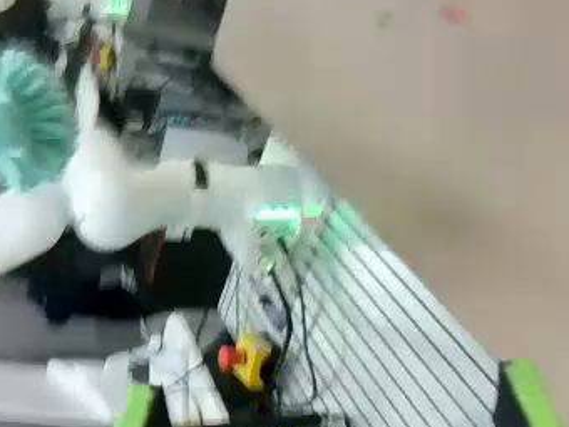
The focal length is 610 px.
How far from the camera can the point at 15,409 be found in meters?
0.910

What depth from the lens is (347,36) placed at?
28.32 inches

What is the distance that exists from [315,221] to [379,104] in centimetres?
34.8

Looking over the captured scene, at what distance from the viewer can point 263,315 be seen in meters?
1.075

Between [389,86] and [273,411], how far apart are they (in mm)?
635

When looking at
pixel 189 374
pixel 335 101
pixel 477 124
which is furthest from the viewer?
pixel 189 374

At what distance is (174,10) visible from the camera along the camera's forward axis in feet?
7.932

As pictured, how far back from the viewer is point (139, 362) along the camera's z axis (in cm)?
118.5

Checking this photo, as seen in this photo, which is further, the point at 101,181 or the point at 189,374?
the point at 189,374

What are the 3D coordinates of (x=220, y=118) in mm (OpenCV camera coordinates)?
(-264, -395, 2485)

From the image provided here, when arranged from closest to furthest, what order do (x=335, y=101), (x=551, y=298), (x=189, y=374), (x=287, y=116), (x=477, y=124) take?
(x=551, y=298)
(x=477, y=124)
(x=335, y=101)
(x=287, y=116)
(x=189, y=374)

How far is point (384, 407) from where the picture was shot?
0.792 m

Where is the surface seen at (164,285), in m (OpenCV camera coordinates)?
(-0.471, 0.285, 2.360)

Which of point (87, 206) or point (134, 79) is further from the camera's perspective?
point (134, 79)

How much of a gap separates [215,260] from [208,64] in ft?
2.638

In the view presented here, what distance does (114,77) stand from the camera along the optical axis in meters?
2.241

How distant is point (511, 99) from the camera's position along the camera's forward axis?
501mm

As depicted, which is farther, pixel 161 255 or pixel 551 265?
pixel 161 255

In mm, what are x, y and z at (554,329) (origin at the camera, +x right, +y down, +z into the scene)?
(216, 91, 448)

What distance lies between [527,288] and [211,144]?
7.010 ft

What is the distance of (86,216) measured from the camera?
838 millimetres

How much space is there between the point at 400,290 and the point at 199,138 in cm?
183.2

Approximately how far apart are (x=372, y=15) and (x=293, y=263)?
1.515ft
